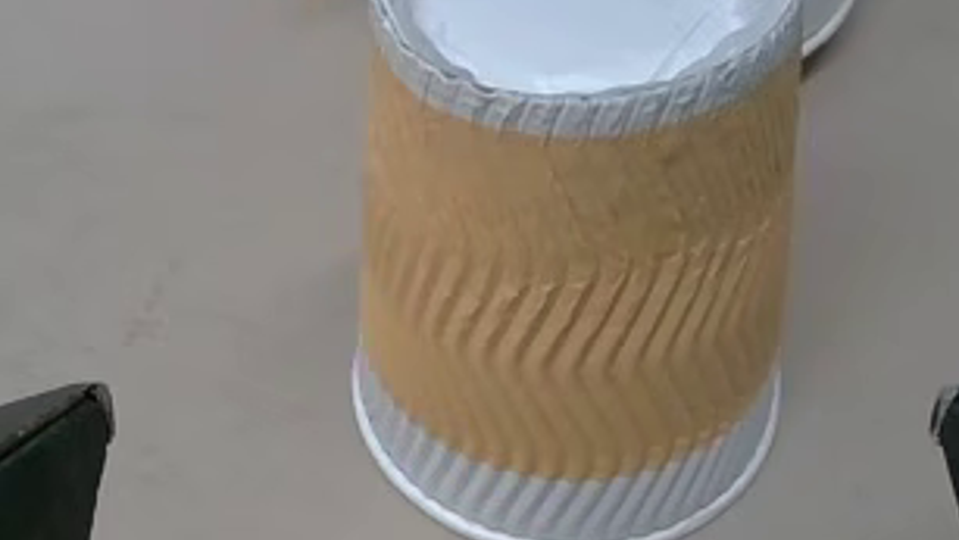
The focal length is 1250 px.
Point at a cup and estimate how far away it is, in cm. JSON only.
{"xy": [582, 1], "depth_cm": 15.6}
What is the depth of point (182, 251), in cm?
24.5
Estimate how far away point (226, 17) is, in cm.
28.5
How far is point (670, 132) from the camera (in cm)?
15.2
